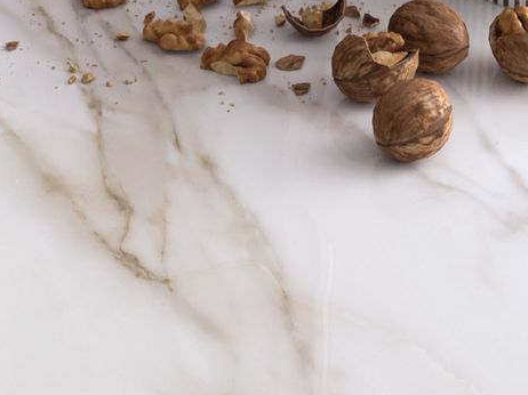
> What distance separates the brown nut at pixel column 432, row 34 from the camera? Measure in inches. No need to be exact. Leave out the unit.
37
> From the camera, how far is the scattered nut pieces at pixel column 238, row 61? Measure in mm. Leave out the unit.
961
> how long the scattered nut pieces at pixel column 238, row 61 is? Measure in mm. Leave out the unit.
30
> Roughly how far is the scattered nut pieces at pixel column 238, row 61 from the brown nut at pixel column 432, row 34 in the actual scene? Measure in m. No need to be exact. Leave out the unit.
0.09
